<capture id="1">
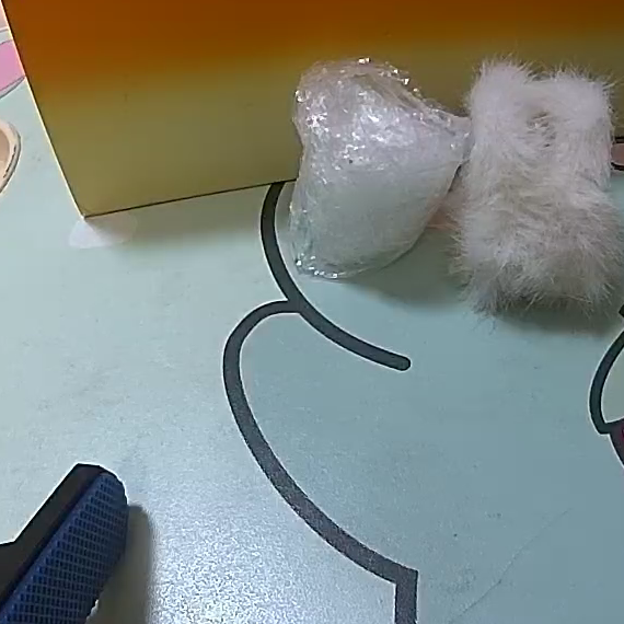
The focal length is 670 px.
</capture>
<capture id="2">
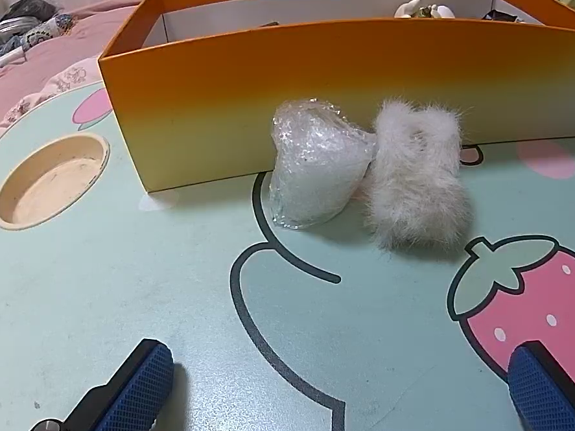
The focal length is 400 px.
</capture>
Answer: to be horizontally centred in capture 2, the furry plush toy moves left.
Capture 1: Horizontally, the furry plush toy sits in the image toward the right.
